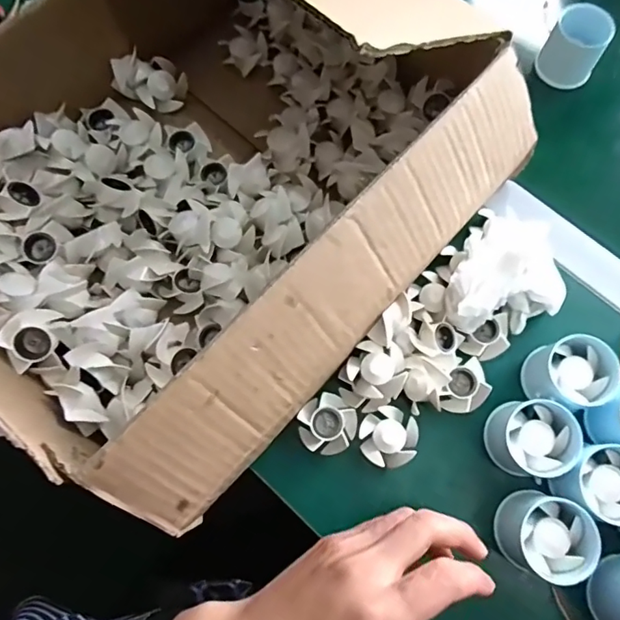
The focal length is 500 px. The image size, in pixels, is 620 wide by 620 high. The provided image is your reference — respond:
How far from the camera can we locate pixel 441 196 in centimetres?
34.4

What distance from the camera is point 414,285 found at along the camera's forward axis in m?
0.404

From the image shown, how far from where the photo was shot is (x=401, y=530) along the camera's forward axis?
11.20 inches

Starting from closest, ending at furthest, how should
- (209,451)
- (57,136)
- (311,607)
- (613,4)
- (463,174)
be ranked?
(311,607) → (209,451) → (463,174) → (57,136) → (613,4)

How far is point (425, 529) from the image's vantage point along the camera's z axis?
0.283 meters

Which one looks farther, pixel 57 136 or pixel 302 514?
pixel 57 136

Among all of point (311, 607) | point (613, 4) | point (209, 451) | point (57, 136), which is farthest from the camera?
point (613, 4)

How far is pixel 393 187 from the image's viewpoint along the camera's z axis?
1.049ft

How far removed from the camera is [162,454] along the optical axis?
0.969ft

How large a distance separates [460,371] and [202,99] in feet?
1.133

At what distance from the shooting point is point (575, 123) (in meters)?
0.722

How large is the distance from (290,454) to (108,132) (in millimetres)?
318

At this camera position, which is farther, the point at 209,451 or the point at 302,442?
the point at 302,442

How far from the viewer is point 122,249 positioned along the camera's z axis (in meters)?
0.402

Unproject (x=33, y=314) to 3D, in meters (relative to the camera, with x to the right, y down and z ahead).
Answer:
(-0.194, 0.003, 0.364)

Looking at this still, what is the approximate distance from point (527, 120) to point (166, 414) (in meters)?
0.331

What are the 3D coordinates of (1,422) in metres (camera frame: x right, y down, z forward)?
(-0.170, 0.062, 0.288)

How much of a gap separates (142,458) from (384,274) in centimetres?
18.8

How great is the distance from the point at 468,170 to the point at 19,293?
0.339 meters

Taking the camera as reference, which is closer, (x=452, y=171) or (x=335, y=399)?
(x=452, y=171)

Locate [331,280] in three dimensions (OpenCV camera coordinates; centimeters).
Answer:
(1.4, -1.9, 31.5)

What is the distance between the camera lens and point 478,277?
0.374 metres

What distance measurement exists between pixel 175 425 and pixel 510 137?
1.017 ft
